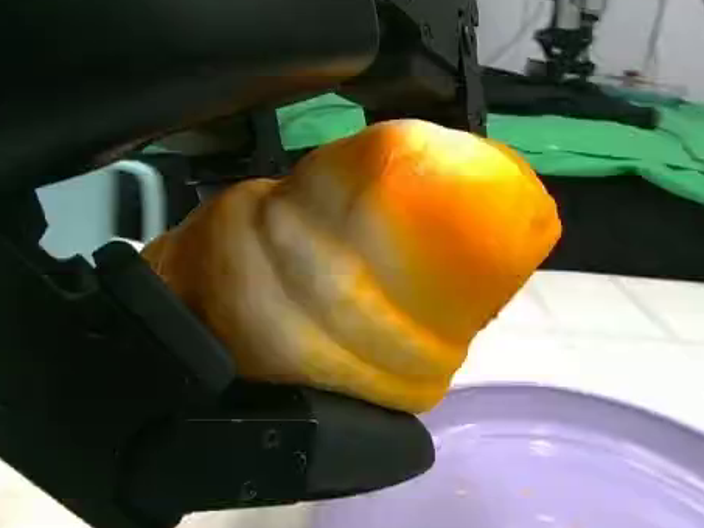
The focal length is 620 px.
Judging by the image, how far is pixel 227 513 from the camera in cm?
24.0

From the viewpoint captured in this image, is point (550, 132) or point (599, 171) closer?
point (599, 171)

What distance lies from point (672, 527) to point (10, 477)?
0.261 meters

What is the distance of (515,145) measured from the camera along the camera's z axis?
538mm

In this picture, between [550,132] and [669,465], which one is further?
[550,132]

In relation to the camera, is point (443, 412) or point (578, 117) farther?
point (578, 117)

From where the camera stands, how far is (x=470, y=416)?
28.2 centimetres

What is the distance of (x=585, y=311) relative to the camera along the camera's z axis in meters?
0.450

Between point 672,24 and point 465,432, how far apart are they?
5.583 feet

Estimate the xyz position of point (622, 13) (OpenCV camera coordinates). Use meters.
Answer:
(0.738, -0.689, 1.588)

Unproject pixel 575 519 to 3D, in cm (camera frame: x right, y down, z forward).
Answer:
(8.9, 10.2, 24.3)

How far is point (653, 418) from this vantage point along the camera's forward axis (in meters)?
0.276

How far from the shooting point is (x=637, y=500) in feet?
0.830

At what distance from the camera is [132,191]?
375 millimetres

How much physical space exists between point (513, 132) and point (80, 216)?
1.373 feet

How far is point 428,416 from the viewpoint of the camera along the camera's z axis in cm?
27.5

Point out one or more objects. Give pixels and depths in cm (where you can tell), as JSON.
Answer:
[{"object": "plate", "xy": [613, 519], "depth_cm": 24.4}, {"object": "bread", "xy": [367, 260]}]

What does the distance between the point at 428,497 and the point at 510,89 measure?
29.32 inches
